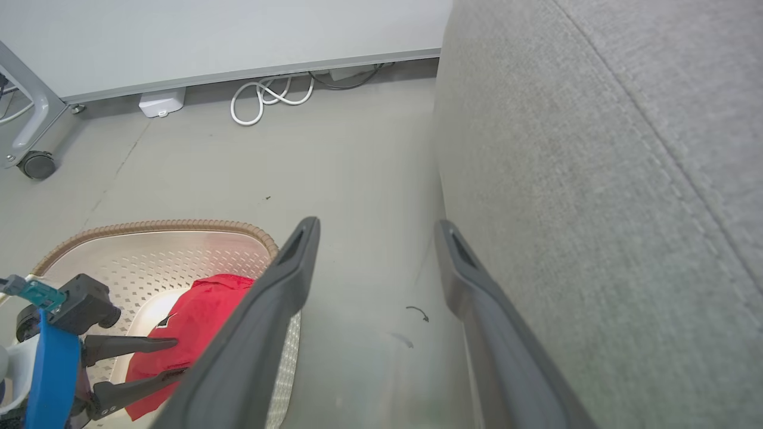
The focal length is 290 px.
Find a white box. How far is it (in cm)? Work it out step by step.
Position in the image: (162, 102)
Endpoints: (139, 107), (183, 100)
Span in pixels = √((183 - 139)² + (107 - 100)²) = 45 px
True span ≈ 9.9 cm
Distance = focal length · true span / span in pixels = 290 · 9.9 / 45 = 63.8 cm
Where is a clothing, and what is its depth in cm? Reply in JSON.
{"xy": [197, 310], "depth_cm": 30.5}
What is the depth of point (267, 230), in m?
0.482
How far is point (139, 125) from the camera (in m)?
0.674
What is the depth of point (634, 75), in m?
0.112
